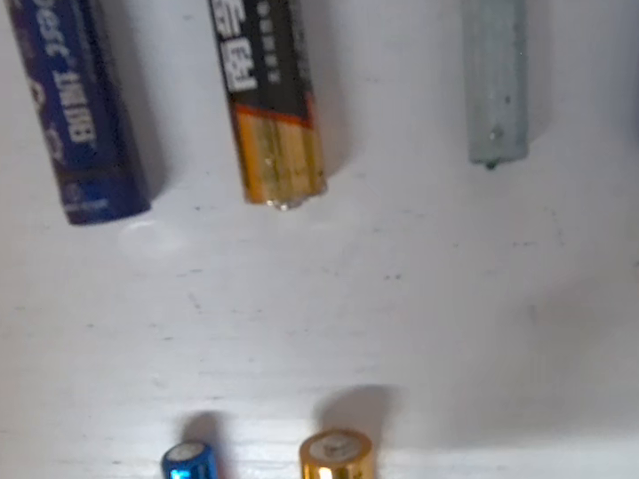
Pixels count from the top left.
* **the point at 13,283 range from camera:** 12 centimetres
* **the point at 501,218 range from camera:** 11 centimetres
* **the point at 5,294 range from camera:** 12 centimetres
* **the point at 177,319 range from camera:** 12 centimetres
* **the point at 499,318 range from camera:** 11 centimetres
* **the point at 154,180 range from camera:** 11 centimetres
